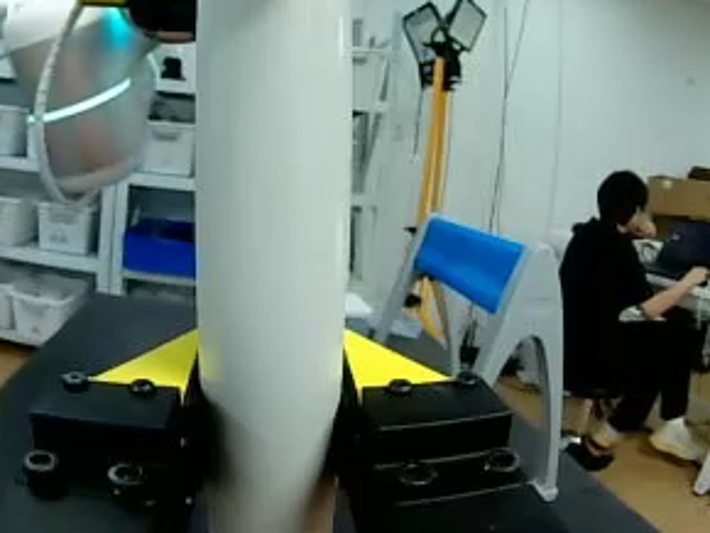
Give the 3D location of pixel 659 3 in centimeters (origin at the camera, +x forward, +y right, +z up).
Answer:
(303.8, 240.1, 176.7)

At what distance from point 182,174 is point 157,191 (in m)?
0.535

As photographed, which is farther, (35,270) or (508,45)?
(508,45)

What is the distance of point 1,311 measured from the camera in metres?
2.000

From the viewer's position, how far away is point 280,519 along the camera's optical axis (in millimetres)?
86

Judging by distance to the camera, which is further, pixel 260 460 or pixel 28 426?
pixel 28 426

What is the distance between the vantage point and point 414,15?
2.237 m

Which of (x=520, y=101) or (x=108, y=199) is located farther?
(x=520, y=101)

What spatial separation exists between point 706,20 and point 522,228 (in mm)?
2499

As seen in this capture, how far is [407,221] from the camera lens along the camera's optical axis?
2.866 metres

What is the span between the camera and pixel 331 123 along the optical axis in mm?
67

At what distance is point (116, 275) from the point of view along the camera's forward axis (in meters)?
2.108

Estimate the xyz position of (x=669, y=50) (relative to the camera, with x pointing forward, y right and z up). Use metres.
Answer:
(3.117, 2.440, 1.422)

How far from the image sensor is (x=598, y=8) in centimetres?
293.1

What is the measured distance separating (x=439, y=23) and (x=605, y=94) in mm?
1733

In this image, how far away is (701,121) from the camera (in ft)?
10.785

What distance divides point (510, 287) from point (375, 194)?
6.248 feet
